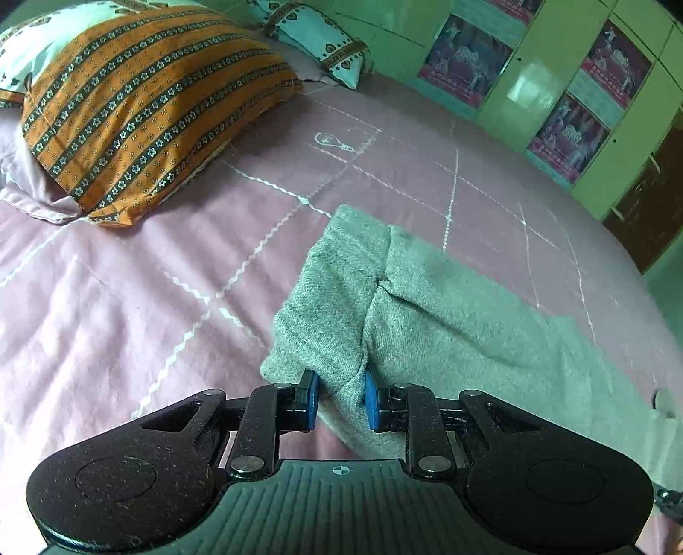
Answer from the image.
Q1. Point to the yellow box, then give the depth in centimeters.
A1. Not in the image.

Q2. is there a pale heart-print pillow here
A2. Yes.

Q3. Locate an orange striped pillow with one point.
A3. (144,102)

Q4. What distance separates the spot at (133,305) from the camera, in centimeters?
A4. Approx. 15.6 cm.

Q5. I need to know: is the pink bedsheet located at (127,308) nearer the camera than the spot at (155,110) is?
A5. Yes.

